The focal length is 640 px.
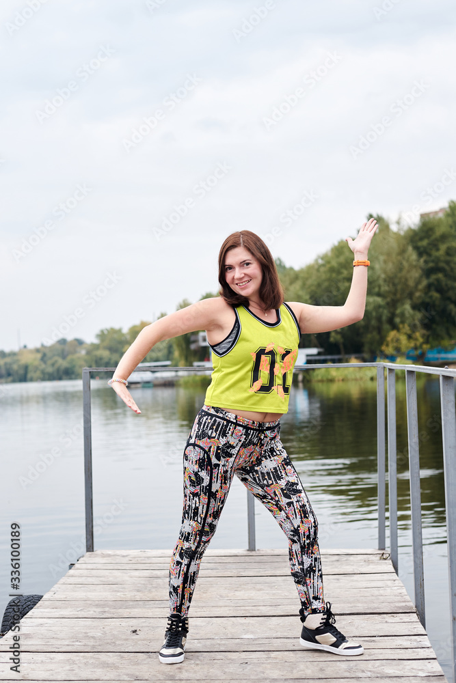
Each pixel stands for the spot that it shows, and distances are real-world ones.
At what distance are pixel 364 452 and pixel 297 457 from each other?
1.50 metres

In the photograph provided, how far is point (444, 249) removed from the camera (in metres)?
43.0

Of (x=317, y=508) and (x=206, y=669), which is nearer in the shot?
(x=206, y=669)

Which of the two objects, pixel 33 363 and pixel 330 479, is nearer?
pixel 330 479

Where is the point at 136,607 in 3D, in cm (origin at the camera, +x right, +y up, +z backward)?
(-40, -117, -283)

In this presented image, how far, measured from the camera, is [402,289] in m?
42.0

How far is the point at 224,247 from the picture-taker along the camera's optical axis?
7.18 ft

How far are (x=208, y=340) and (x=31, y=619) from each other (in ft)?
4.83

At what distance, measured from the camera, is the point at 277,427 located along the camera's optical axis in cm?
225

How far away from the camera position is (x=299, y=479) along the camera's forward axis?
2248 mm

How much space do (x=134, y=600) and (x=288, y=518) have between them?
1.12 metres

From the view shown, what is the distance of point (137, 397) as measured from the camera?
40469 millimetres

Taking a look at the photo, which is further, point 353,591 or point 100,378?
point 100,378

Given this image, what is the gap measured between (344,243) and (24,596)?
44.0 m

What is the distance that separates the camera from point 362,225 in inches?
93.2

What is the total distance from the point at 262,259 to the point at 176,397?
34.7 meters

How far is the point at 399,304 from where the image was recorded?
41719mm

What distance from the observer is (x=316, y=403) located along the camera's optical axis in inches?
1023

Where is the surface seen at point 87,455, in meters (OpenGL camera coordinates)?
(-0.79, -0.64, -3.60)

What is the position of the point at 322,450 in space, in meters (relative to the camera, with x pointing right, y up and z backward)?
(2.05, -2.37, -13.97)

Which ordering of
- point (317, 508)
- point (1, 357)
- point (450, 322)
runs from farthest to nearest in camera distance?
1. point (1, 357)
2. point (450, 322)
3. point (317, 508)

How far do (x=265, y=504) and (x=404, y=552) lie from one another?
494 cm

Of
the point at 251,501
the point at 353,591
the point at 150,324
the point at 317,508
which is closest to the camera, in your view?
the point at 150,324
